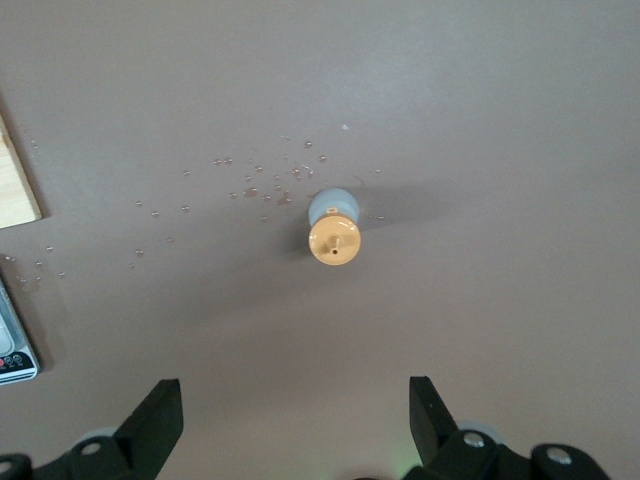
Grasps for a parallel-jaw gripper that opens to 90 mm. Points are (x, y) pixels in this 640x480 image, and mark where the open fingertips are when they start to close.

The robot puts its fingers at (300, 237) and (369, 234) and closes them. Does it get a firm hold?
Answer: Yes

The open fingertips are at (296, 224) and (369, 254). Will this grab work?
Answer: Yes

